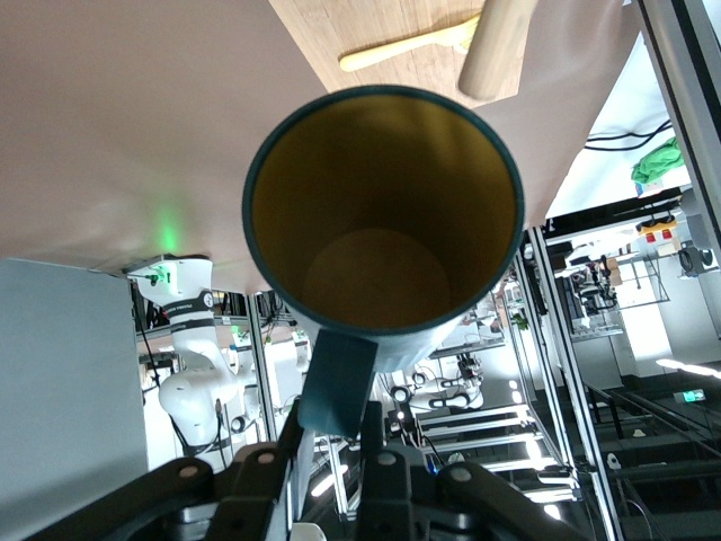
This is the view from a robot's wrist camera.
**Question:** Tell me the distance from the camera to the point at (605, 198). Reply in plain English.
**Answer:** The distance from the camera to the point at (605, 198) is 143.1 centimetres.

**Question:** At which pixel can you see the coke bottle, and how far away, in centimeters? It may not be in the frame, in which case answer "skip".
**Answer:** skip

**Question:** Give a pixel on the cup, and its distance along the optical axis in centimeters. It may not be in the frame, in which case answer "skip".
**Answer:** (384, 209), 18.1 centimetres

